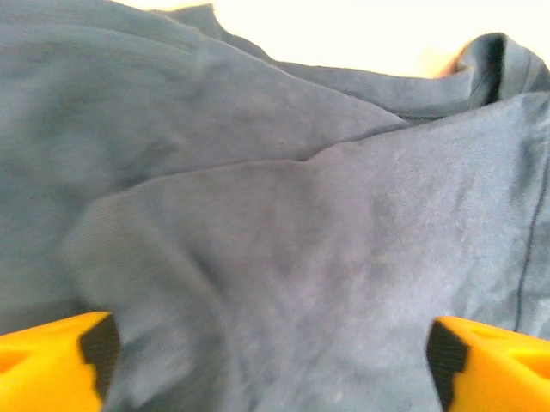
### Using the camera on the wrist, should the hand be nudged up or down to point right at the cloth at (273, 221)?
Up.

### Along the gripper's pointing direction, would the cloth at (273, 221) lie beyond a 4 inches advance? Answer yes or no.
No.

